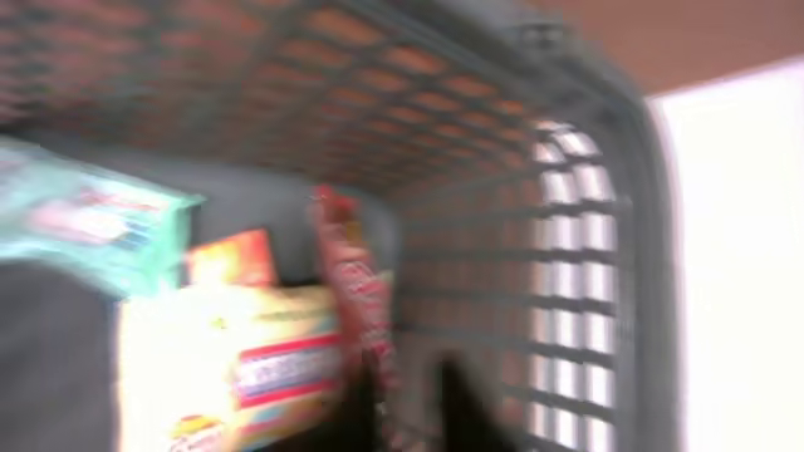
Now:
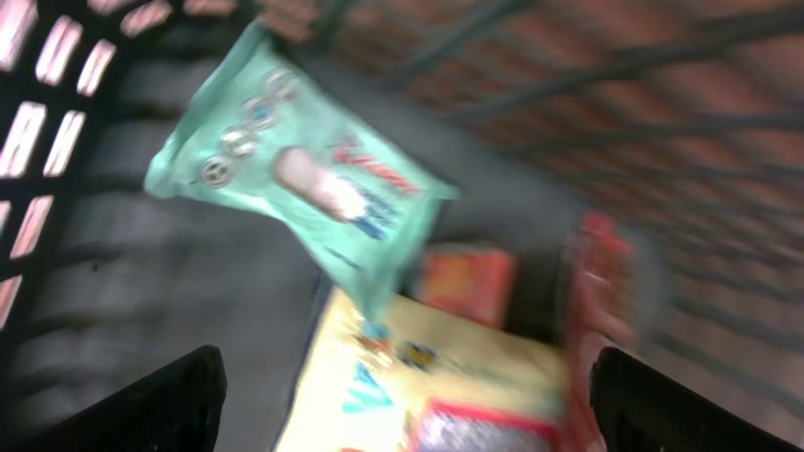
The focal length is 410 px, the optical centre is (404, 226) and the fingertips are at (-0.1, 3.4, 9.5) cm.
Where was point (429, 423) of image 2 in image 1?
[245, 368]
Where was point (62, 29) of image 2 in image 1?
out of view
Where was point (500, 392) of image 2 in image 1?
[291, 327]
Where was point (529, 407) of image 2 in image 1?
[316, 329]
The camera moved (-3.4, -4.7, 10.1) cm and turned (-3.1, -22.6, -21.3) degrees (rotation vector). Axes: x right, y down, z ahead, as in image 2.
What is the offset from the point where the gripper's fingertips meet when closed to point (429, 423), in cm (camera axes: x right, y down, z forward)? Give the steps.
Same point in image 1: (245, 368)
Lens distortion: small
With the camera's turn undone = (245, 368) rotated by (3.1, 22.6, 21.3) degrees = (380, 301)
Shift in y = 301 − 423 = -122 px
Pixels from centre = 301 − 226 = 75 px
Depth = (focal length × move down − pixels from centre × move ahead) / shift = (410 × (-4.7) − 75 × 10.1) / (-122) = (-1927 − 757.5) / (-122) = -2684.5 / (-122) = 22.0 cm
Right of the camera = (x − centre x) × depth / focal length = (429 − 404) × 22.0 / 410 = 1.3 cm
Down from the camera = (y − centre y) × depth / focal length = (423 − 226) × 22.0 / 410 = 10.6 cm
Offset = (right, down, depth) − fingertips = (1.3, 10.6, 22.0) − (-0.1, 3.4, 9.5) = (1.4, 7.2, 12.5) cm
Is that point where the fingertips would close? no
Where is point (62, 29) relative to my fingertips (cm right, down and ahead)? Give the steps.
Same point in image 1: out of view, so can't triangulate
Estimated depth ≈ 13.2 cm
Right of the camera ≈ -11.2 cm
Down from the camera ≈ -6.4 cm
Offset = (right, down, depth) − fingertips = (-11.2, -6.4, 13.2) − (-0.1, 3.4, 9.5) = (-11.1, -9.8, 3.7) cm
Is that point where the fingertips would close? no
